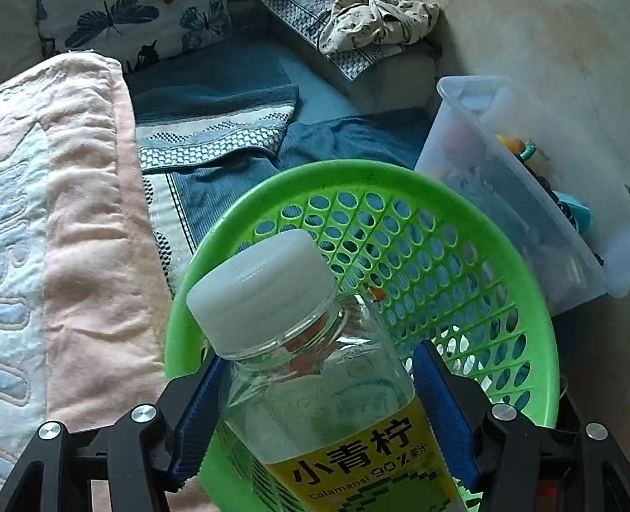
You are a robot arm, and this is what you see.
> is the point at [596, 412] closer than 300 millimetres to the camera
Nope.
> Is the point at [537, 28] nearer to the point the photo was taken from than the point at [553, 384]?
Nope.
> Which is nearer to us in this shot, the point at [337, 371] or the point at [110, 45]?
point at [337, 371]
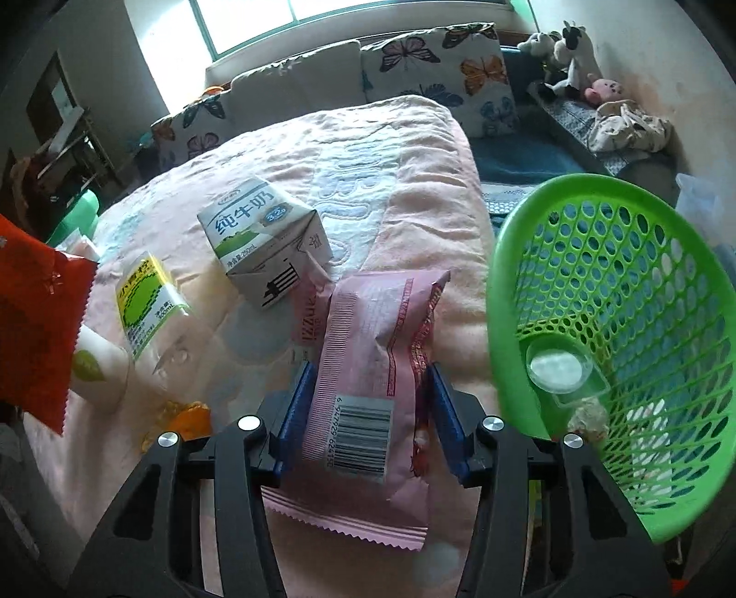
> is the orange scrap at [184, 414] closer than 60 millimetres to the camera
Nope.
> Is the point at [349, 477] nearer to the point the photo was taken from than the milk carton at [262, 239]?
Yep.
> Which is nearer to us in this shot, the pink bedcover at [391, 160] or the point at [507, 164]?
pink bedcover at [391, 160]
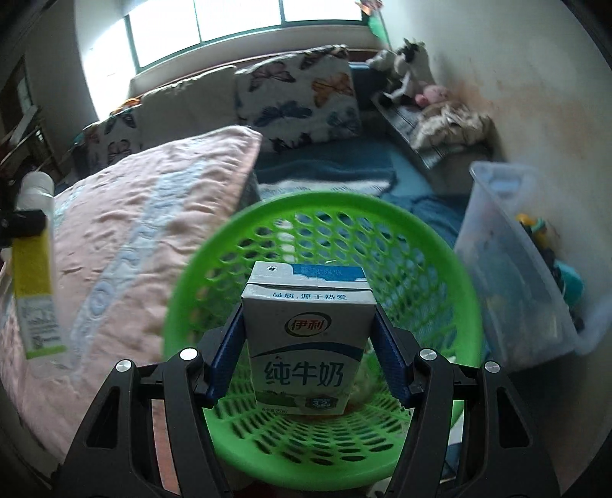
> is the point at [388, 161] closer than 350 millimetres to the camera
Nope.
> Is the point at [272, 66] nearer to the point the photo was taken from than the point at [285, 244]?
Nope.
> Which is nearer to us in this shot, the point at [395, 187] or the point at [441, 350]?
point at [441, 350]
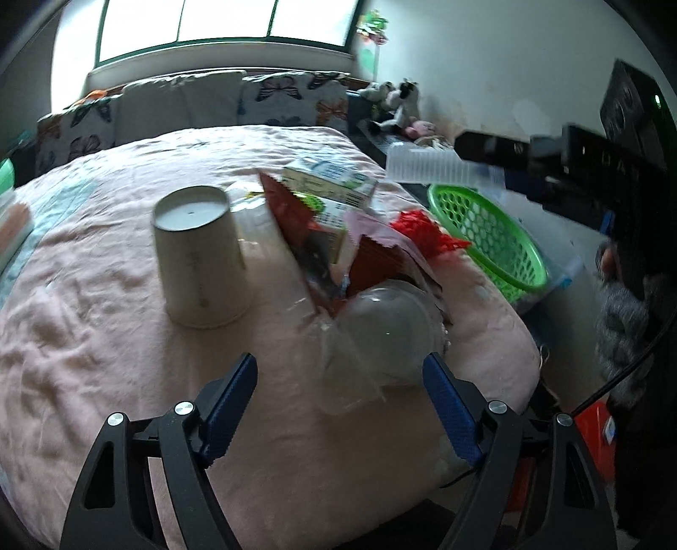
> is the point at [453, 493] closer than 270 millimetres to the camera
Yep.
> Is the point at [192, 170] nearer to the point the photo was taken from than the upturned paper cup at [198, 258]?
Nope.
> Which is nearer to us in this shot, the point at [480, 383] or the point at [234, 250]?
point at [234, 250]
